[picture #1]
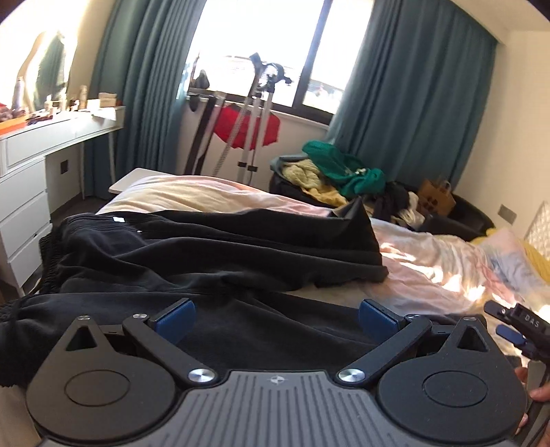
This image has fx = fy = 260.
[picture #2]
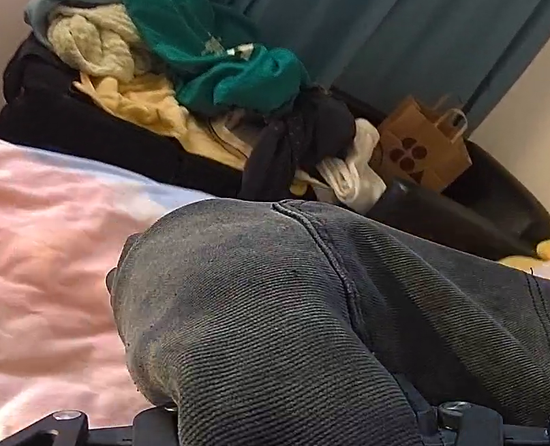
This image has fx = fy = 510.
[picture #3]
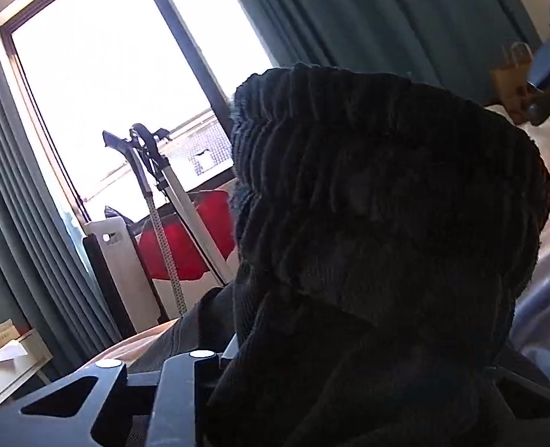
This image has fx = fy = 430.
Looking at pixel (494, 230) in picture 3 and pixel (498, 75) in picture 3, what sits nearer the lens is pixel (494, 230) in picture 3.
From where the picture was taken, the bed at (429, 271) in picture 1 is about sixty-eight centimetres away.
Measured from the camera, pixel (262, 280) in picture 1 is thirty-eight centimetres away.
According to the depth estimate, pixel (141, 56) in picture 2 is one hundred seventeen centimetres from the camera.
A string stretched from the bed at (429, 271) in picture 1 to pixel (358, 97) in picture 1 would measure one hundred thirty-six centimetres.
